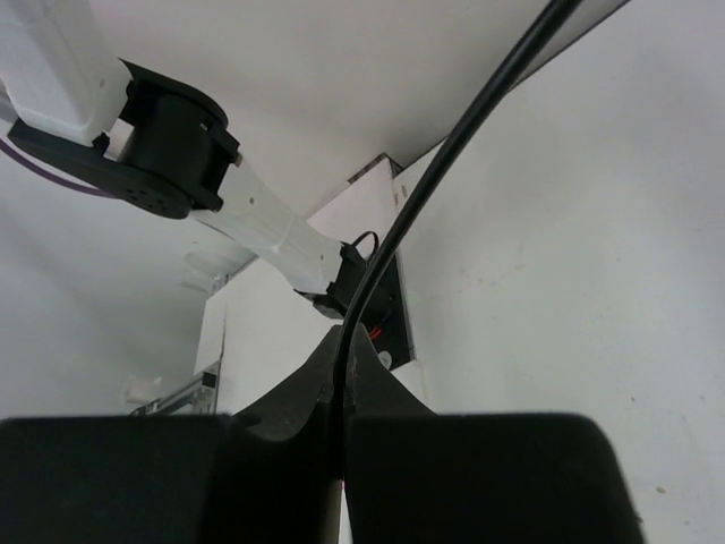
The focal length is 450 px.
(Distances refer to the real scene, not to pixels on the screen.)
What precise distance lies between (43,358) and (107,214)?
593 millimetres

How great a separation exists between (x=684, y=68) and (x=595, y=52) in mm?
122

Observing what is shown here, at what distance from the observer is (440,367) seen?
20.99 inches

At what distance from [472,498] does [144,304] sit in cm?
130.1

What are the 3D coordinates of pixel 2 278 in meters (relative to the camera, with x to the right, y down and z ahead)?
(-0.849, 0.007, 1.038)

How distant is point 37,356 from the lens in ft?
3.989

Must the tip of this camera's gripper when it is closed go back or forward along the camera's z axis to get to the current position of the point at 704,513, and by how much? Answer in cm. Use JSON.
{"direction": "forward", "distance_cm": 16.8}

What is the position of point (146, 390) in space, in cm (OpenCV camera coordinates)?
(-50.3, 26.5, 102.6)

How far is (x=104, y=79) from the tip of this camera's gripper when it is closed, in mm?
277

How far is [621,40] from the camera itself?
0.538 m

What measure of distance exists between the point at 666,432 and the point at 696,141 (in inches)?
10.92

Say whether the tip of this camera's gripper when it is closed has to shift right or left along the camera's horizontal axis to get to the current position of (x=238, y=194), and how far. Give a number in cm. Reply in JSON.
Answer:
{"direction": "left", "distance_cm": 10.7}

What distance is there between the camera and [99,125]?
1.018 ft

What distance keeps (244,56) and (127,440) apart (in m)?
0.718

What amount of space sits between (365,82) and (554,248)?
403 mm

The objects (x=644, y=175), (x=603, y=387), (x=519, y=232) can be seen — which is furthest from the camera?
(x=519, y=232)

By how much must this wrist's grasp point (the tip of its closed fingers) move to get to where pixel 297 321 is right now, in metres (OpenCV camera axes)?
(-0.114, 0.062, 0.647)

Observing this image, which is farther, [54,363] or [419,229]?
[54,363]

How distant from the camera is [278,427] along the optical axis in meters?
0.067

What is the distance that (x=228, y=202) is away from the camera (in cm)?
39.0

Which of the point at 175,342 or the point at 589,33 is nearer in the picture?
the point at 589,33

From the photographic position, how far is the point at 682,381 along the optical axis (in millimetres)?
357

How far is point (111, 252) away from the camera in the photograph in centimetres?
101.3

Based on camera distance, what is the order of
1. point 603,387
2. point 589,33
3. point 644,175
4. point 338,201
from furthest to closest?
1. point 338,201
2. point 589,33
3. point 644,175
4. point 603,387

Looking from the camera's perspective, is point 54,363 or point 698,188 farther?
point 54,363

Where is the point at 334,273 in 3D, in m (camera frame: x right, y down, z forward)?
(-0.035, -0.002, 0.530)

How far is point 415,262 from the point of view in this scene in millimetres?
641
